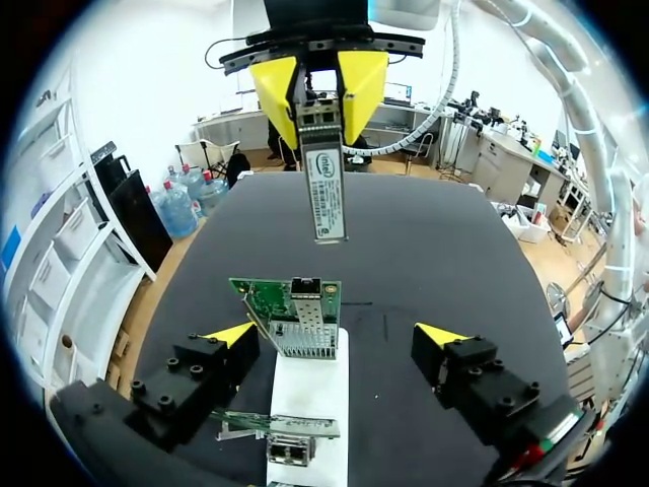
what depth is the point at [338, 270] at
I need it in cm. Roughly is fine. about 31cm
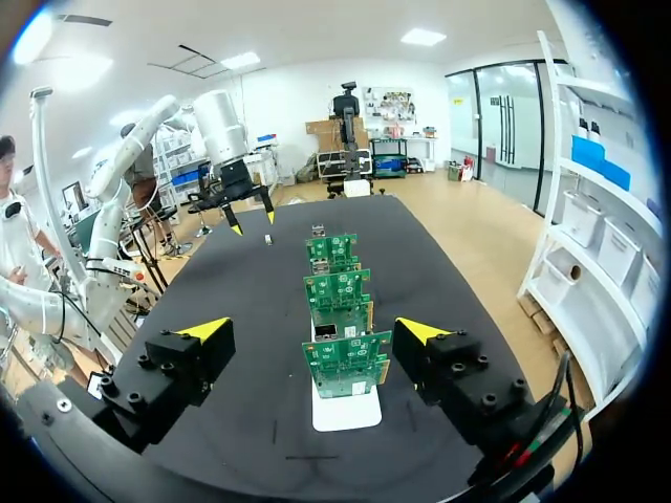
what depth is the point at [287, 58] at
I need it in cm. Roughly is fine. about 302cm
